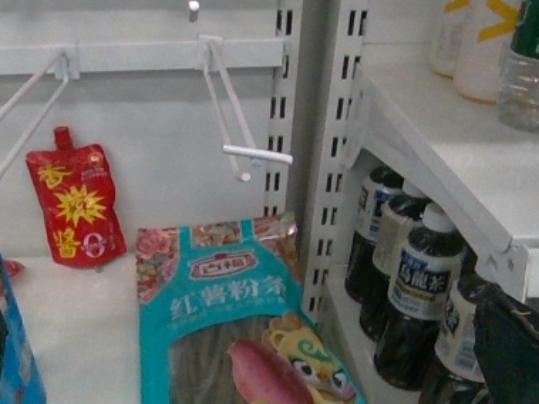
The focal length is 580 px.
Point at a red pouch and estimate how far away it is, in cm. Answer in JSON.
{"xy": [73, 177], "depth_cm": 68.2}
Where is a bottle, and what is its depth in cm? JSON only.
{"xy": [433, 251], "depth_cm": 53.8}
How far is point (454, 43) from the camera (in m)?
0.56
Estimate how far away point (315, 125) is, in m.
0.71
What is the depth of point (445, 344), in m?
0.51
